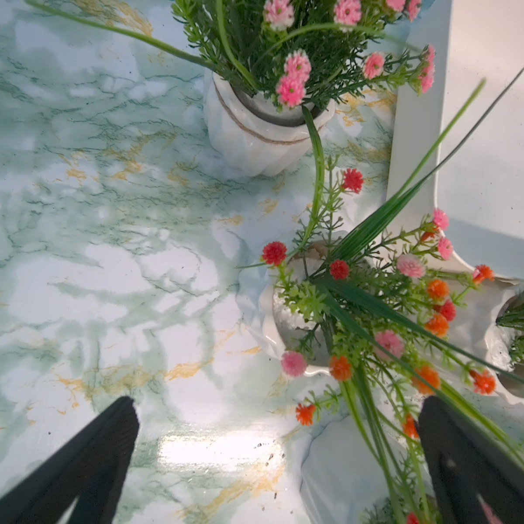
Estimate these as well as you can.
Robot, how far are your fingertips from the ribbed white pot located at [260, 146]? Report lengths in centimetres. -> Roughly 15.0 centimeters.
How much does the wrist need to advance for the fingertips to be even with the potted gypsophila located at [283, 57]? Report lengths in centimetres. -> Roughly 7.6 centimeters.
Side offset from my fingertips to the potted gypsophila located at [283, 57]? Report lengths in centimetres. -> Right: 0.4 centimeters.
